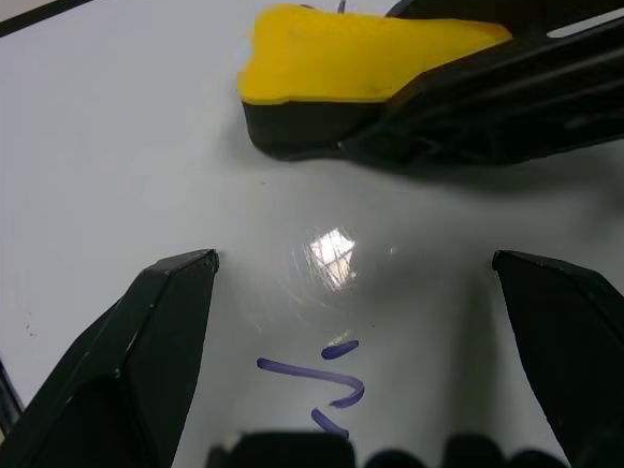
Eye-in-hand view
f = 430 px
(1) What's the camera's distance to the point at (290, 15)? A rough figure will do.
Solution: Roughly 111 millimeters.
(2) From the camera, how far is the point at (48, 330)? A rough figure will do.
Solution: Maybe 106 millimeters.
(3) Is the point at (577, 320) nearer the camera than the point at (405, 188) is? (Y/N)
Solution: Y
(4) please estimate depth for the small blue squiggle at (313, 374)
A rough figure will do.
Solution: It's about 105 millimeters away.
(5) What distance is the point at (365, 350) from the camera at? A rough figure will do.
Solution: It's roughly 107 millimeters from the lens.
